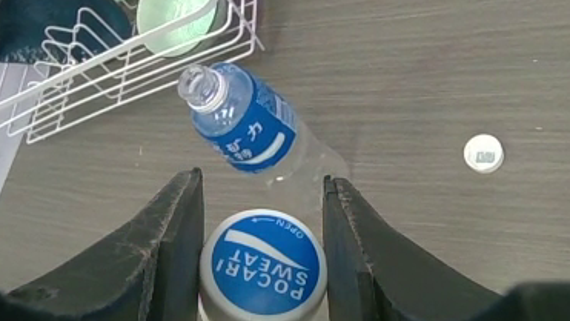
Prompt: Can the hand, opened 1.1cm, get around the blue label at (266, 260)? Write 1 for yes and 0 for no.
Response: 0

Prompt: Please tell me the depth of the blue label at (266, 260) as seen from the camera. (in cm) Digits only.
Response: 13.0

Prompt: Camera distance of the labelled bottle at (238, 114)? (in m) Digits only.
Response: 0.425

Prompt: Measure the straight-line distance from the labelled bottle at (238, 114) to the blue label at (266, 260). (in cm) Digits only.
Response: 29.7

